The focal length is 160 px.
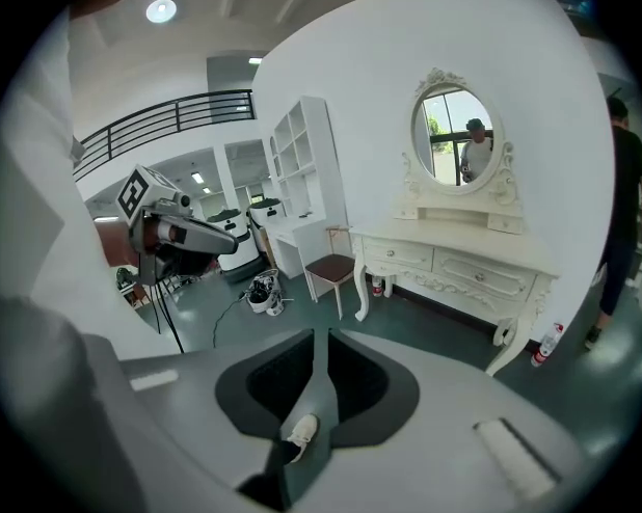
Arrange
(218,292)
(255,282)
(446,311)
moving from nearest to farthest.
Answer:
(446,311) → (255,282) → (218,292)

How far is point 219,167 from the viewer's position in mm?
2683

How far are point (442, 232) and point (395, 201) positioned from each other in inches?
22.16

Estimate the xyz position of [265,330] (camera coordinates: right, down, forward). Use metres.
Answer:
(-0.538, 0.717, 1.389)

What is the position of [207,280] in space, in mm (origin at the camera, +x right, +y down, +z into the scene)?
(-2328, 496, 2798)

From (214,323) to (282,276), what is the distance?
1115 mm

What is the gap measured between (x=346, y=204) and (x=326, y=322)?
120.7 cm

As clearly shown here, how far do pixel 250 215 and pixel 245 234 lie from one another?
505 millimetres

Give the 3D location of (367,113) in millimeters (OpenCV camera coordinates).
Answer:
(368, -1155, 981)

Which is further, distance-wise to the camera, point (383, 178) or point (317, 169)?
point (317, 169)

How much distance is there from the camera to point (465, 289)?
1.644ft

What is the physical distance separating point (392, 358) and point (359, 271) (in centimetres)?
98.5

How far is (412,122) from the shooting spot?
710mm

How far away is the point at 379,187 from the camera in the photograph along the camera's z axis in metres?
1.211

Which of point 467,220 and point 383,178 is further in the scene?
point 383,178

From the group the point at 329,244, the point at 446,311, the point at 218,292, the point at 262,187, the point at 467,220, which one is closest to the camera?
the point at 467,220

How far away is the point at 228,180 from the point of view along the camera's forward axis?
283.1 cm

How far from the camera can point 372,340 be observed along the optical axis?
0.086 m

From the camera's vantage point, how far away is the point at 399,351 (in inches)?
2.77

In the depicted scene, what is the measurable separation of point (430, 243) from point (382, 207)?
30.30 inches

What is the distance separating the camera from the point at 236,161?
3.736 metres

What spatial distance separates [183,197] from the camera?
185 mm

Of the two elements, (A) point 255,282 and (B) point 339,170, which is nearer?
(B) point 339,170
